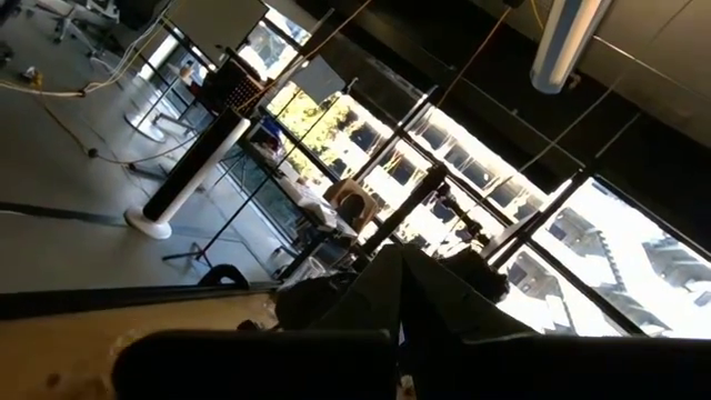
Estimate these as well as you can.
**From the camera, how far is the surface at 258,16 in m? A rough figure will do. Just the number.**
3.9

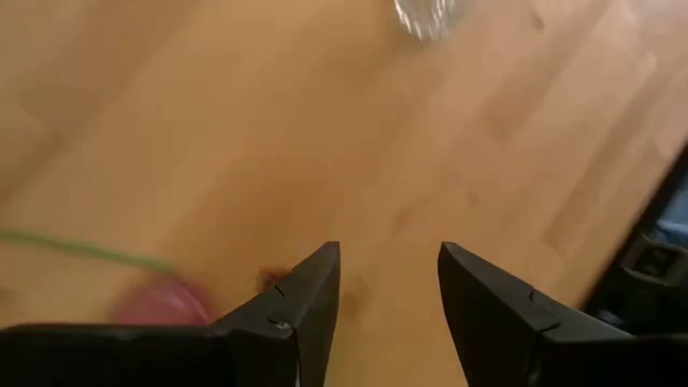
**From the camera, how far is the surface at 424,241 in m? A rough figure will do. Just the number.**
0.3

